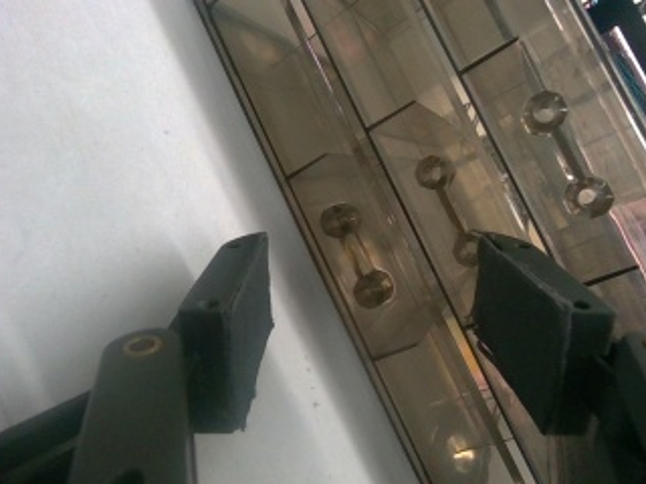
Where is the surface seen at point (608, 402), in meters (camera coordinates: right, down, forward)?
(0.042, 0.024, 0.063)

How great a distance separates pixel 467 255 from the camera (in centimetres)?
13.3

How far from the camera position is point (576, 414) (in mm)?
70

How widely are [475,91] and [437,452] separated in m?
0.119

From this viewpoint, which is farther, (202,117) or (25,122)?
(202,117)

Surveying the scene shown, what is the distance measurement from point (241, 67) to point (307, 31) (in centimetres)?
3.0

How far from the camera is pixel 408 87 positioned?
13.5 cm

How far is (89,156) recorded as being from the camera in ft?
0.330

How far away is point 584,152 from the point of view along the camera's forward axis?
114 millimetres

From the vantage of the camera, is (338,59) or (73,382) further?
(338,59)

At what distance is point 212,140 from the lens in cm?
14.0

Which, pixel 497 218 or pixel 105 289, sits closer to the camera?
pixel 105 289

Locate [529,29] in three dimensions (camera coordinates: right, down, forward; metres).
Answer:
(0.057, -0.059, 0.118)

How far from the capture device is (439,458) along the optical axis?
0.493ft

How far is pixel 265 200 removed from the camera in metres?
0.151

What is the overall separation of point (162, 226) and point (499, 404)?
0.114m
